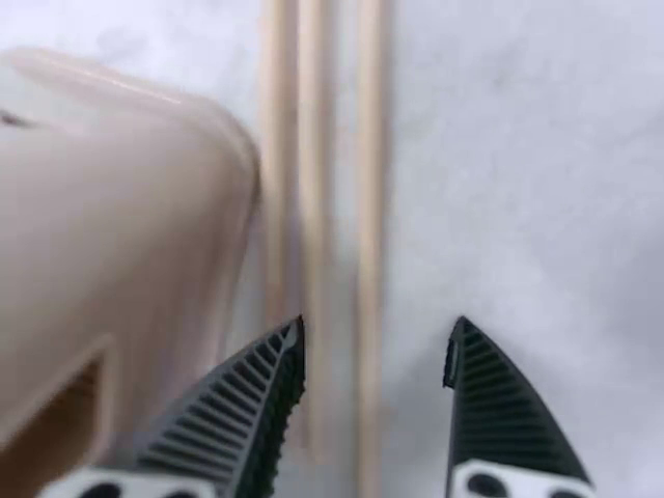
> Need the farther of the point at x=481, y=460 and the point at x=488, y=137 from the camera.
The point at x=488, y=137.
> What's the range from the camera to the point at x=414, y=387? A rough figure will do.
About 13 cm.
> how far is it the point at x=501, y=74 to the point at x=481, y=460
A rough figure will do.
About 8 cm.
